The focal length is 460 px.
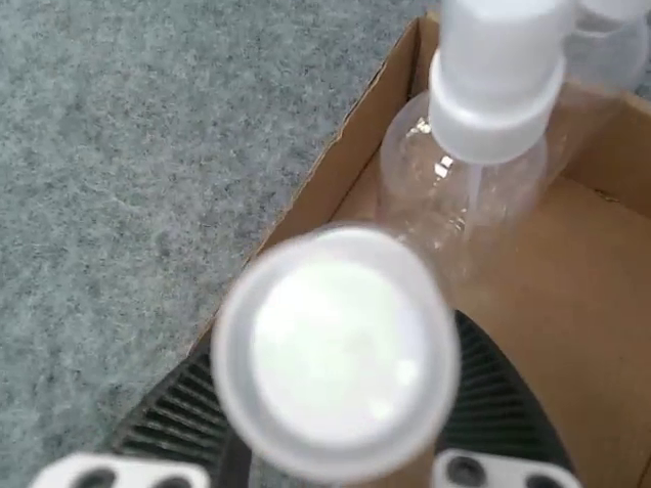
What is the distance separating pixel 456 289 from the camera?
19.3cm

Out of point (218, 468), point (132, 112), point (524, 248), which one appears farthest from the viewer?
point (132, 112)

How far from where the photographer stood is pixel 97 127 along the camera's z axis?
9.31 inches

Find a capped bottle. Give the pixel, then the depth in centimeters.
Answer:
[479,122], 8.7 centimeters

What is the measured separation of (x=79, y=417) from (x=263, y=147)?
141 millimetres

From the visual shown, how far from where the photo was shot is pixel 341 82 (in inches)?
9.33

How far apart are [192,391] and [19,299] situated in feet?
0.51

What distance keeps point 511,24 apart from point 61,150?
0.755 ft

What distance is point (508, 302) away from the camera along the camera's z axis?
190 mm

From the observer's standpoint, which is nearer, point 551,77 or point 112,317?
point 551,77

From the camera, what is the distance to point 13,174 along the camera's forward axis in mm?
230

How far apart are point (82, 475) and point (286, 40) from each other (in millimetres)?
229

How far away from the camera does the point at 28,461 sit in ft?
0.60

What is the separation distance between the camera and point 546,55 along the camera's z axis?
0.239 ft

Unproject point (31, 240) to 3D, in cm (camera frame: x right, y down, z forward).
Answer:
(-13.6, -0.1, 21.7)

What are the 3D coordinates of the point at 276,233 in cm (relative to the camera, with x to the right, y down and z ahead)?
(-1.7, -0.4, 16.1)

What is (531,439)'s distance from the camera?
8.3 centimetres

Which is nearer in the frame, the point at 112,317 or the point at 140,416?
the point at 140,416
